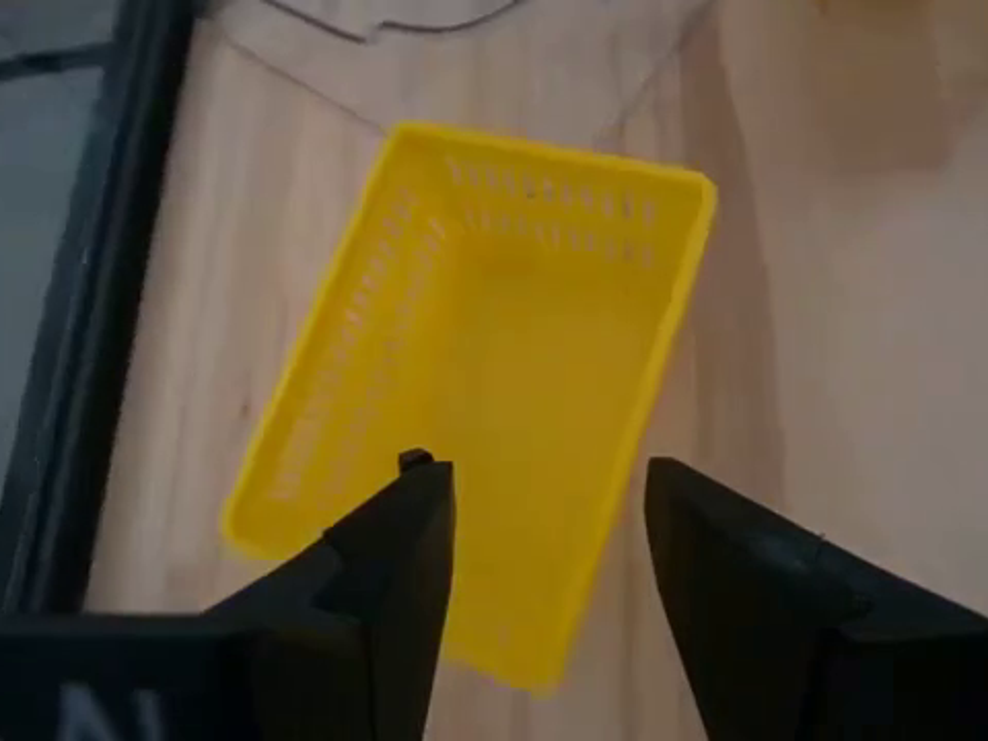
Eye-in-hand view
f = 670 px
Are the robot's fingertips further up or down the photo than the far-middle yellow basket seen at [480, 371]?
Down.
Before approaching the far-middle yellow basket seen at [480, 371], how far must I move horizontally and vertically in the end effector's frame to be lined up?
Left: 2 cm and down: 3 cm.
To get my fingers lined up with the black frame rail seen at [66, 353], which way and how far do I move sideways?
Left: 19 cm.
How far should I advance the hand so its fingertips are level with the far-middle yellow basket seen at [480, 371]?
About 14 cm.
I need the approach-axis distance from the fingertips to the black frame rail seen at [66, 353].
About 16 cm.
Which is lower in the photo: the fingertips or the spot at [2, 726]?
The spot at [2, 726].
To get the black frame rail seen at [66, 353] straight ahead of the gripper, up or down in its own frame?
Down.
